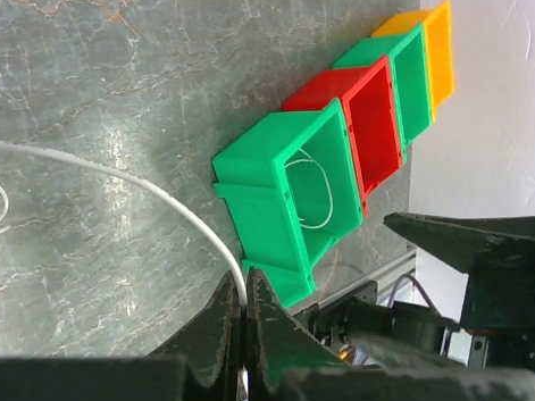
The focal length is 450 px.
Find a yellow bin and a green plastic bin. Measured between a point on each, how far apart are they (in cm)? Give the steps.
Yellow bin: pixel (436, 22), depth ≈ 62.5 cm
Green plastic bin: pixel (269, 195), depth ≈ 36.6 cm
Offset in the image plane ≈ 35.8 cm
Depth offset = 62.5 − 36.6 = 25.9 cm
Distance = √(offset in the image plane² + depth offset²) = √(35.8² + 25.9²) = 44.2 cm
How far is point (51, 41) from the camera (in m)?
0.276
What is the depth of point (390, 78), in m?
0.498
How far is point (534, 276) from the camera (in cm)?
25.7
